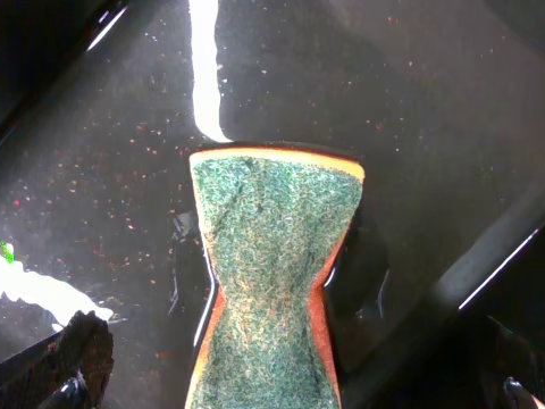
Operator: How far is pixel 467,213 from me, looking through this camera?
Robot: 13.8 centimetres.
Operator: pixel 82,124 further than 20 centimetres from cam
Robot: No.
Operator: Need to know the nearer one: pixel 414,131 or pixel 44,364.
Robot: Pixel 44,364.
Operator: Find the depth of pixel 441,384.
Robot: 12.5 centimetres.
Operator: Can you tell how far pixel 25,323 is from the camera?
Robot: 14.7 centimetres.
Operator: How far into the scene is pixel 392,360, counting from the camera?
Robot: 14.5 centimetres.
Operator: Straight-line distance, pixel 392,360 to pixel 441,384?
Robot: 2.2 centimetres.
